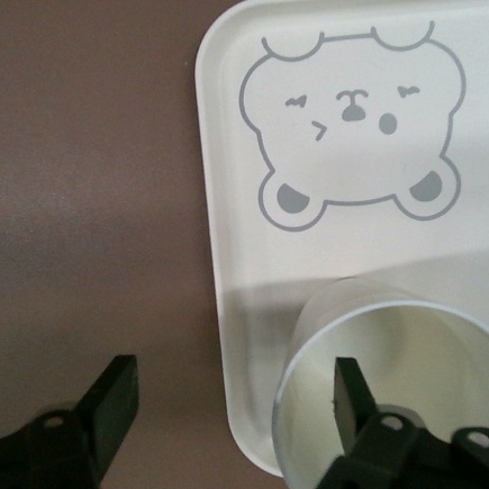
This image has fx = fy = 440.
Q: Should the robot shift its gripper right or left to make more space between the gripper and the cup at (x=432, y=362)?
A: Left
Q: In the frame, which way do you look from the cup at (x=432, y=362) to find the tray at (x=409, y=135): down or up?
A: Up
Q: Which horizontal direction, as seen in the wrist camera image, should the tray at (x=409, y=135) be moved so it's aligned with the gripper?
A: Left
